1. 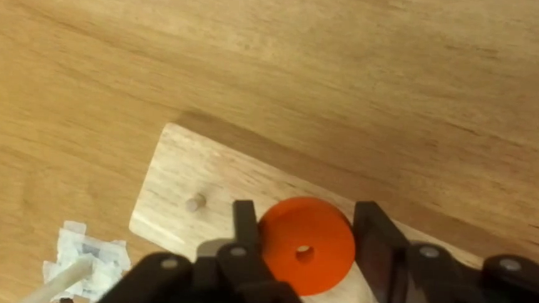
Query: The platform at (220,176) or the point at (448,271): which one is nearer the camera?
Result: the point at (448,271)
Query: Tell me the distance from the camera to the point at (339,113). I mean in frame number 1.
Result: 19.9 centimetres
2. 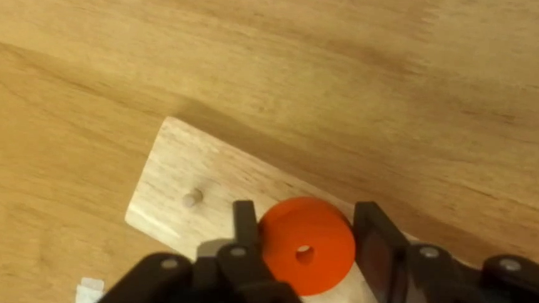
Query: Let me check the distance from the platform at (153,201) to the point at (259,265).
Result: 10.3 centimetres
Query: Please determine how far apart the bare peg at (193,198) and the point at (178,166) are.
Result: 1.6 centimetres
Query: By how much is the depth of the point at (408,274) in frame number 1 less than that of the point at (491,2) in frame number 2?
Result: 6.5 centimetres
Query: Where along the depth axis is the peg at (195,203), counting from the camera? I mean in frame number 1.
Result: 19.7 centimetres
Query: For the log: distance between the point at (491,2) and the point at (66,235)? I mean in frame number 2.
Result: 21.2 centimetres
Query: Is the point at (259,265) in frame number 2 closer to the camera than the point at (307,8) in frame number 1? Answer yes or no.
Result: yes
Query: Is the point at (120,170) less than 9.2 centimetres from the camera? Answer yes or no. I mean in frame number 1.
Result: no
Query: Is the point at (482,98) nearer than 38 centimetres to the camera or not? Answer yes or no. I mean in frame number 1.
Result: yes
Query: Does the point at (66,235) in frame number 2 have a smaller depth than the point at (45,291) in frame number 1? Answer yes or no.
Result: no
